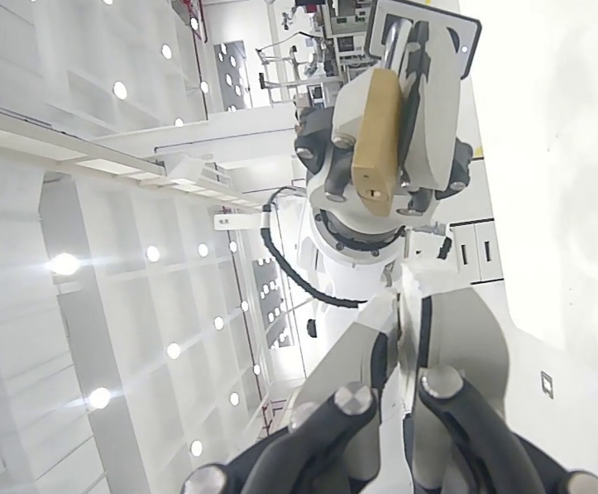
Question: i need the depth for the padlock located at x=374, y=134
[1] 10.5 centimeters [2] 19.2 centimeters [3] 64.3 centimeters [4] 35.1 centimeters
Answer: [2]

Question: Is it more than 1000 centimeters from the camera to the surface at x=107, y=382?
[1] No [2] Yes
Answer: [1]

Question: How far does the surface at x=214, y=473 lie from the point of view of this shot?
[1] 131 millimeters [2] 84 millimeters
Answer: [2]

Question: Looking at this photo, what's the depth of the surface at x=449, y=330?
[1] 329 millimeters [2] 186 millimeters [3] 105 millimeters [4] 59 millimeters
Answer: [3]

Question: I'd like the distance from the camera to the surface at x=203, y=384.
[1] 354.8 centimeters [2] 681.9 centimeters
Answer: [2]

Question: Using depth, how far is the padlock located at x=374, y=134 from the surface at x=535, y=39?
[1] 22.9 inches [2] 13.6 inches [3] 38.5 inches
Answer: [2]

